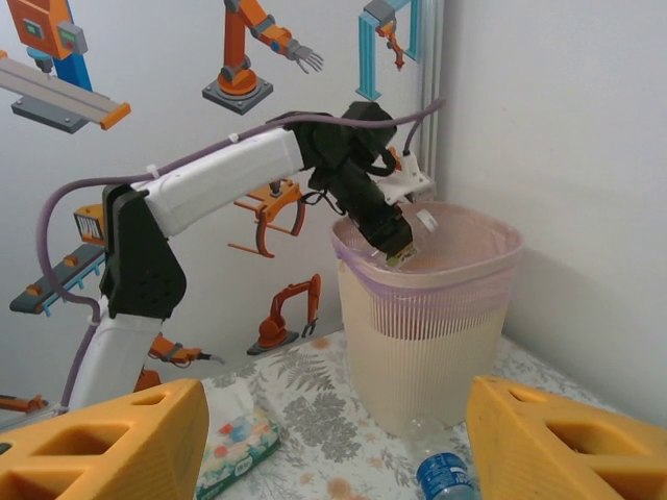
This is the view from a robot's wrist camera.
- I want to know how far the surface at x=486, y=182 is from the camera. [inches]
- Approximately 34.3 inches.
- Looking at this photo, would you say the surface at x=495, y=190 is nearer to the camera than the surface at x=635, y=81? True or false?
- False.
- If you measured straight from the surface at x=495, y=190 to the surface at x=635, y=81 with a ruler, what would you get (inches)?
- Approximately 12.1 inches.
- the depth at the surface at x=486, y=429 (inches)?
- Approximately 3.3 inches.
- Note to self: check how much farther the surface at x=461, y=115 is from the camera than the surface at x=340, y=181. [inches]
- Approximately 14.4 inches.
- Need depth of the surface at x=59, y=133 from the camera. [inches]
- Approximately 23.8 inches.
